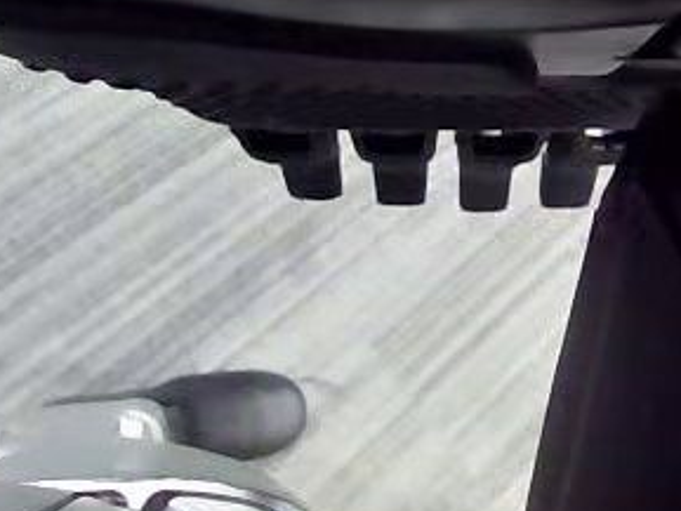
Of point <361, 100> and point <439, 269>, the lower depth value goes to point <361, 100>.
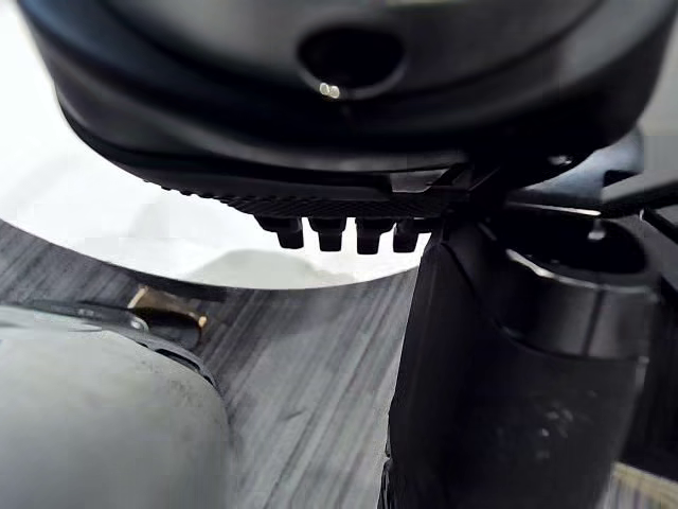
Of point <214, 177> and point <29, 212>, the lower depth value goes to point <214, 177>.
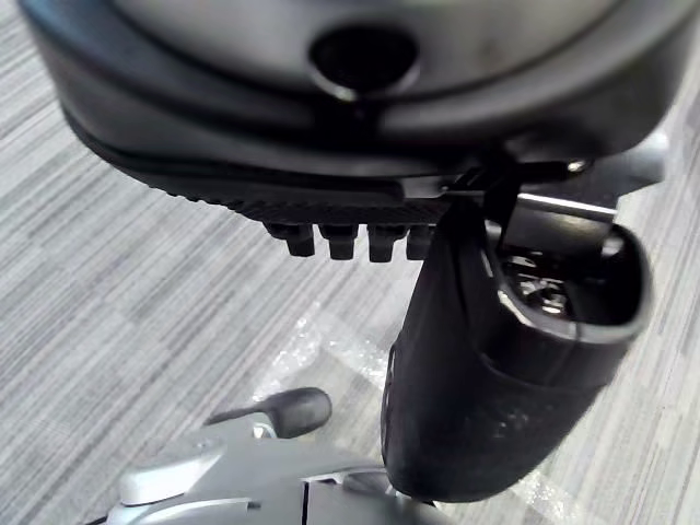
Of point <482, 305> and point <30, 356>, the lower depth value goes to point <482, 305>.
